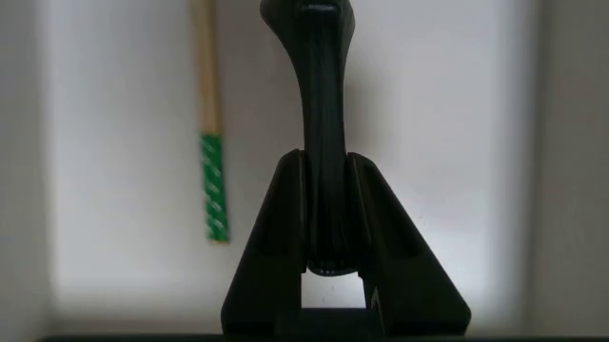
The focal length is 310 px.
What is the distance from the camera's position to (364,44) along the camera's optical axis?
20.6 centimetres

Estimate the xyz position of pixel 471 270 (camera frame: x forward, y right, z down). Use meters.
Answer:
(0.211, 0.115, 0.069)

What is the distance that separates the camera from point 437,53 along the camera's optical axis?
0.204 metres

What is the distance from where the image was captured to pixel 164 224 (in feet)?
0.730

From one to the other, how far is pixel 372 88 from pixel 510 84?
0.289 ft

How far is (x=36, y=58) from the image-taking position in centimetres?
20.5

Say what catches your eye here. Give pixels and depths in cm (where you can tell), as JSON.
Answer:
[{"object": "black spoon", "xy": [319, 77]}, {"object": "chopsticks", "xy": [211, 142], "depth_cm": 21.3}]

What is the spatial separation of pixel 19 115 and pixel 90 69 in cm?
5.1

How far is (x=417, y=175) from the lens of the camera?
0.210 m

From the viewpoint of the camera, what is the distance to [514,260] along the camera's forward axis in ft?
0.675

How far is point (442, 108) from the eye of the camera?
0.679 ft

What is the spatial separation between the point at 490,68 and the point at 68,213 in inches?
12.03

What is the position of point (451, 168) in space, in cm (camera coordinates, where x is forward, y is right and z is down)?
(20.9, 10.0, -0.1)

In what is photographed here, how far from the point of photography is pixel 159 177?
0.720 ft

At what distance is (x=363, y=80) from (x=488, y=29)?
86 mm
